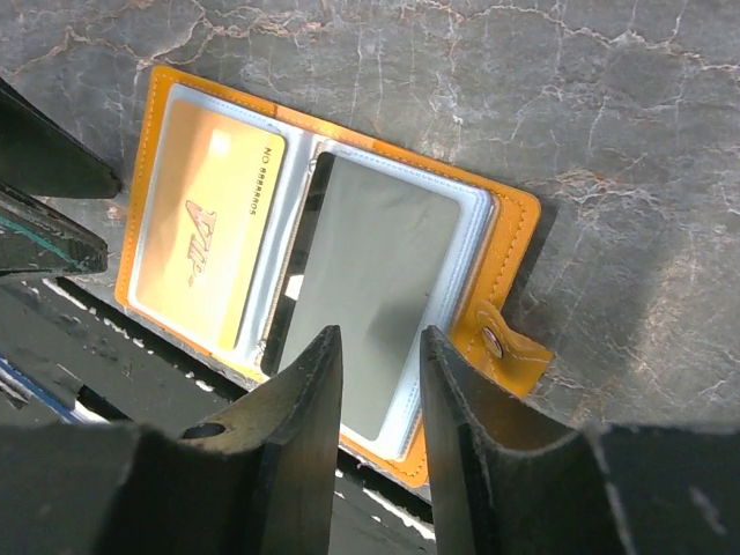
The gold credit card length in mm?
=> 87 mm
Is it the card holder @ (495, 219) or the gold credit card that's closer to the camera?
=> the card holder
